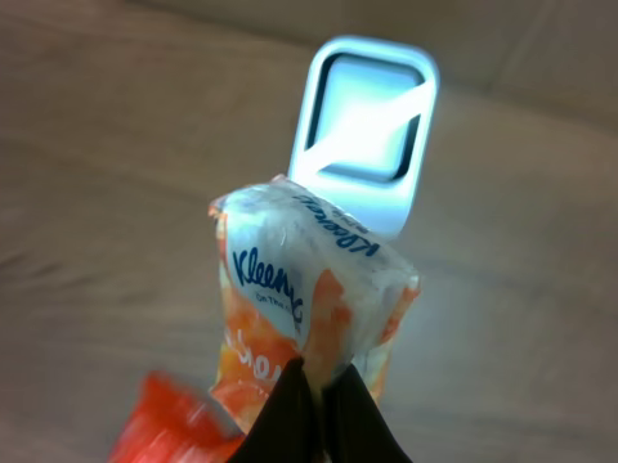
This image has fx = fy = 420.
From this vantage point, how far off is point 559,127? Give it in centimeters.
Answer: 35.4 centimeters.
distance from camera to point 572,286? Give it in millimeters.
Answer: 322 millimeters.
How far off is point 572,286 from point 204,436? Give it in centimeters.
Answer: 30.0 centimeters.
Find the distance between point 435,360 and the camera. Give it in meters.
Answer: 0.313 meters.
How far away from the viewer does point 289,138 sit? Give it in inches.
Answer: 14.3 inches.
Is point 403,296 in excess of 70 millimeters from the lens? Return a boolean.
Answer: True
